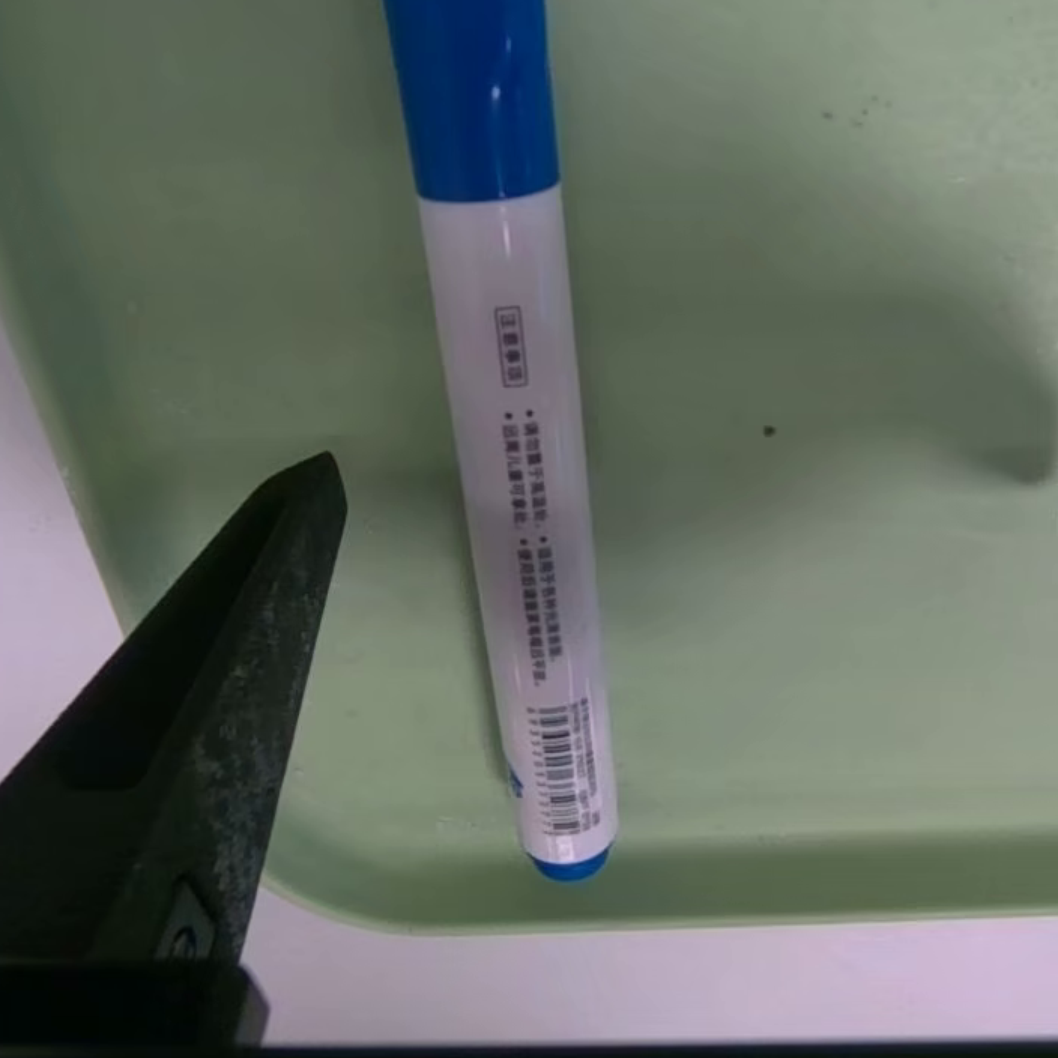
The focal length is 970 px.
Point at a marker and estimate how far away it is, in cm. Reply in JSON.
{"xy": [465, 23], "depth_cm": 9.2}
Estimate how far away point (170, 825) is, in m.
0.07
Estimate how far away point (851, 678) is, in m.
0.15
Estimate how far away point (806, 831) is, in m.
0.17
